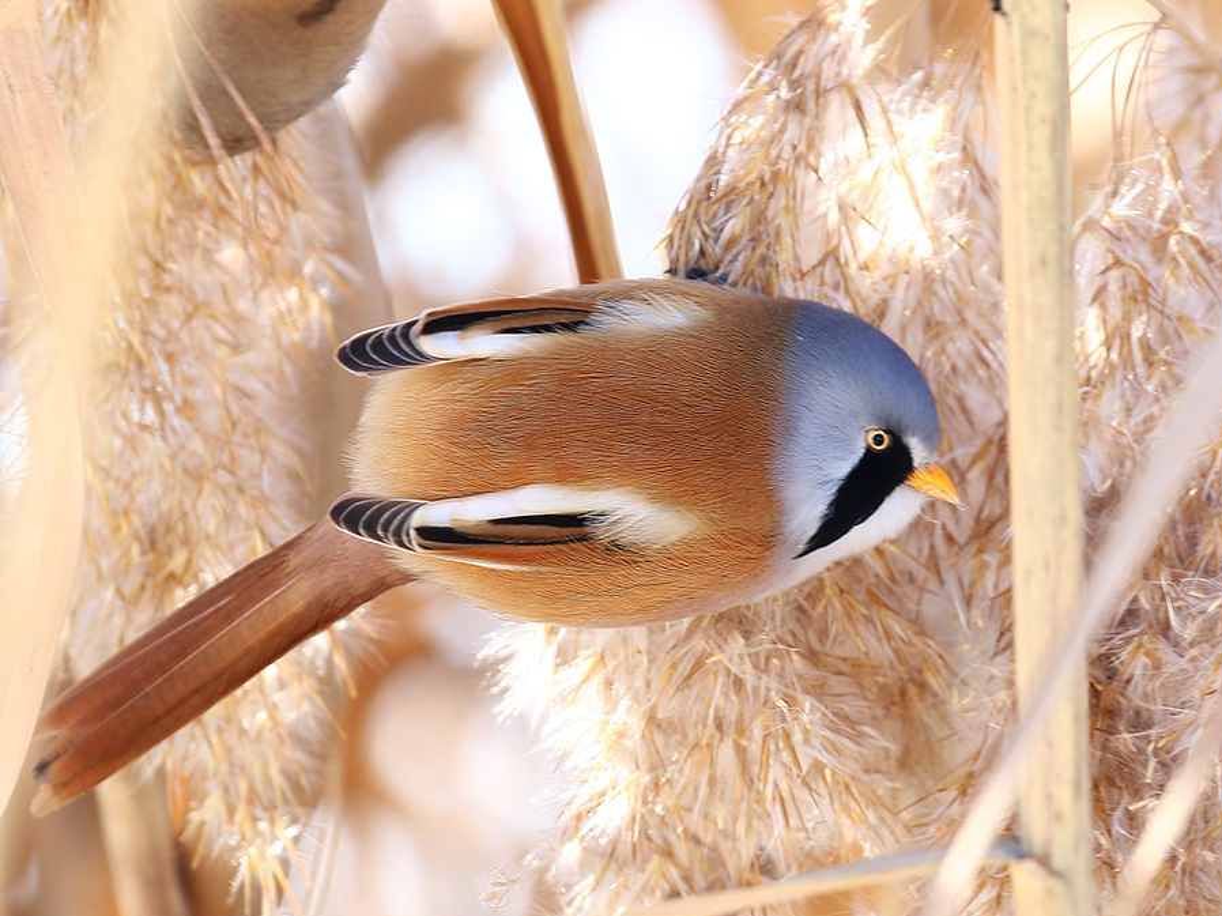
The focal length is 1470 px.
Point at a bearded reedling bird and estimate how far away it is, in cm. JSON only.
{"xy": [555, 486], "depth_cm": 17.7}
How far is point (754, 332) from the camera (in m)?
0.180
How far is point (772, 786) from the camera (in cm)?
17.9
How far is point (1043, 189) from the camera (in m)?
0.132
